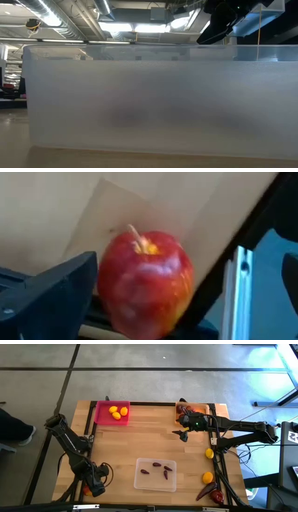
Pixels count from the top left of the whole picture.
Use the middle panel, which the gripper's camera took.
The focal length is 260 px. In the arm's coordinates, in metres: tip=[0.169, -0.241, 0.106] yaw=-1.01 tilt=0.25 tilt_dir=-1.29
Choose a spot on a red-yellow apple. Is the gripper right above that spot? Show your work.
Red-yellow apple: pixel (143, 283)
Where the gripper would land: (135, 184)
Offset right in the image ≈ -0.007 m (as if seen from straight overhead; perspective puts the point's pixel right of the landing spot)
Offset up in the image ≈ -0.056 m
Image right, in the arm's axes = (cos(yaw), sin(yaw)) = (cos(-1.01), sin(-1.01)) = (0.532, -0.847)
Image up, in the arm's axes = (-sin(yaw), cos(yaw)) = (0.847, 0.532)
Move = offset right × image right + offset up × image up = -0.007 × (0.532, -0.847) + (-0.056) × (0.847, 0.532) = (-0.051, -0.024) m
Target = tip + move = (0.169, -0.241) + (-0.051, -0.024) = (0.118, -0.265) m
Length of the move = √((-0.051)² + (-0.024)²) = 0.056 m
Lined up (within 0.02 m)? 0.056 ≥ 0.02, so no
